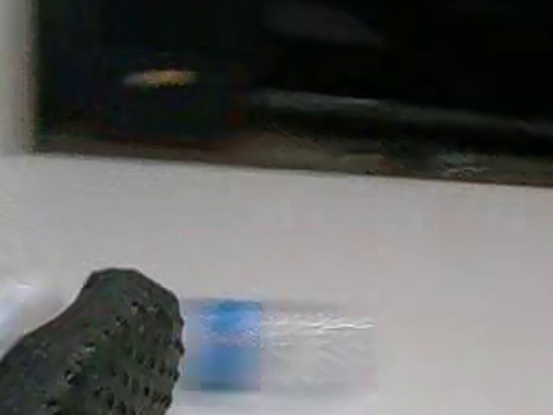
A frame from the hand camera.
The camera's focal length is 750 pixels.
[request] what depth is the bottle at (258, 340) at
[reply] About 0.394 m from the camera.
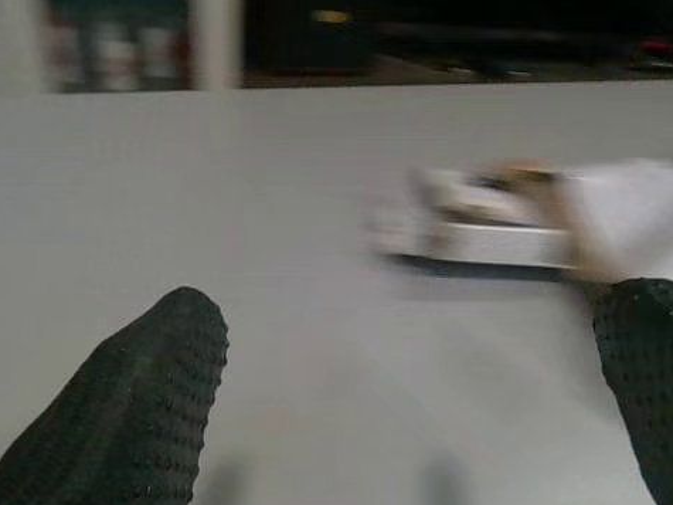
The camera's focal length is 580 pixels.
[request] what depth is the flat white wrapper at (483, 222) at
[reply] About 0.310 m from the camera.
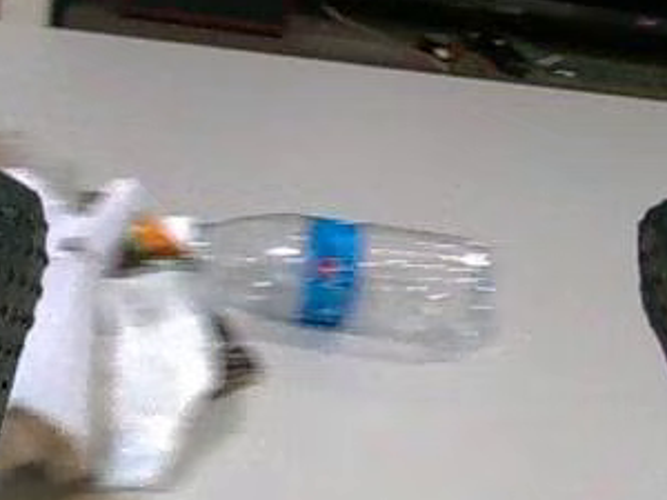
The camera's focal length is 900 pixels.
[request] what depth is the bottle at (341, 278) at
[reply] About 0.392 m from the camera.
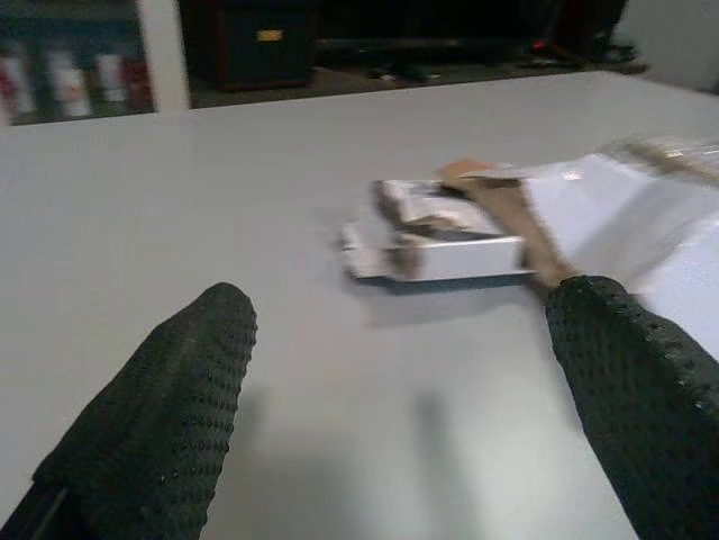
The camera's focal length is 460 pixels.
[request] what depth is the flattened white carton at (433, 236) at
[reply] About 0.264 m from the camera.
